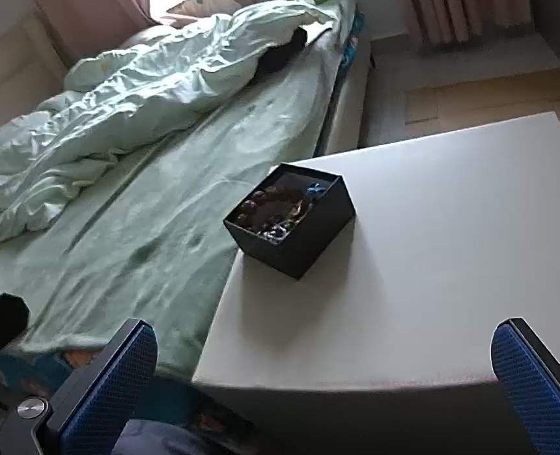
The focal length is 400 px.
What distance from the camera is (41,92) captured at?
2107mm

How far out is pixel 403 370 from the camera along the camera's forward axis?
305mm

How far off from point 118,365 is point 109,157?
1.008 meters

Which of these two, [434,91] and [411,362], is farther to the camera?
[434,91]

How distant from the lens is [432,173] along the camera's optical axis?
45.7cm

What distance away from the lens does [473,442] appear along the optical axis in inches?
14.78

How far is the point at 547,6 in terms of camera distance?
3.667ft

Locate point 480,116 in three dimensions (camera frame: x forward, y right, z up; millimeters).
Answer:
(1170, 653, 363)

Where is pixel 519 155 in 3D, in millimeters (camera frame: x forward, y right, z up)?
(408, 280, 83)

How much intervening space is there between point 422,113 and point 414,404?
3.996 ft

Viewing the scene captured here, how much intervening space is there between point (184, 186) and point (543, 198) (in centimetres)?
56.7

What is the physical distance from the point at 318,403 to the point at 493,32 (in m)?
1.794

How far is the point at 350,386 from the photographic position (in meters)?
0.315

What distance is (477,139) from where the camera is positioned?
1.511ft

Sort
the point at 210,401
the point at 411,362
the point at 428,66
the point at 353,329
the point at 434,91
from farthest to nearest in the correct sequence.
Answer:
1. the point at 428,66
2. the point at 434,91
3. the point at 210,401
4. the point at 353,329
5. the point at 411,362

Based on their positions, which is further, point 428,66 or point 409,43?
point 409,43

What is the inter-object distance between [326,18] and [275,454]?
1010mm

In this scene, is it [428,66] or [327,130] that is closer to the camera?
[327,130]

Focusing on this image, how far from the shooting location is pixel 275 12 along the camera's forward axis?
95.3 centimetres

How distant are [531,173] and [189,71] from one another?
854mm

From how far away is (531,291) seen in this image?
0.294 m

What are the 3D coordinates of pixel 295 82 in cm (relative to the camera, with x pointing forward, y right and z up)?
(86.0, 3.2, 32.2)

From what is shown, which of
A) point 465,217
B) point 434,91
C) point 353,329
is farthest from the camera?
point 434,91
